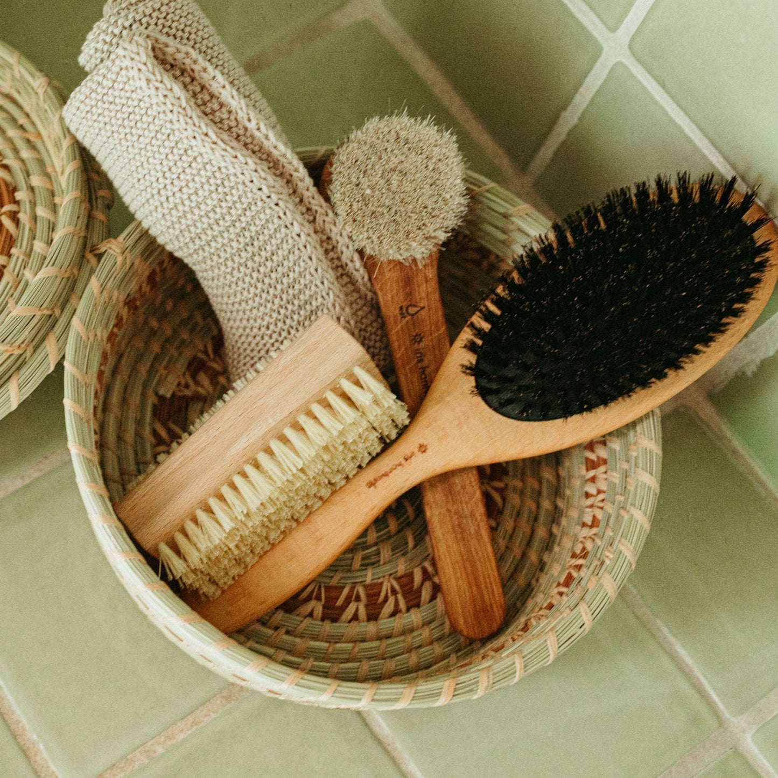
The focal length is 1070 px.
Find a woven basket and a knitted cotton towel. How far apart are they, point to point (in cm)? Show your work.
Woven basket: at (392, 561), depth: about 36.0 cm
Knitted cotton towel: at (223, 198), depth: about 31.0 cm
Difference in the image plane: about 12.3 cm
Depth difference = 36.0 - 31.0 = 5.0 cm
Total distance = sqrt(difference in the image plane^2 + depth difference^2) = sqrt(12.3^2 + 5.0^2) = 13.3 cm
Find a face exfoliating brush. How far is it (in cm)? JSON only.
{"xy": [403, 263], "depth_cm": 32.7}
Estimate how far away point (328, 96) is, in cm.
42.7
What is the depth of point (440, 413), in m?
0.32
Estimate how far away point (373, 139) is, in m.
0.32
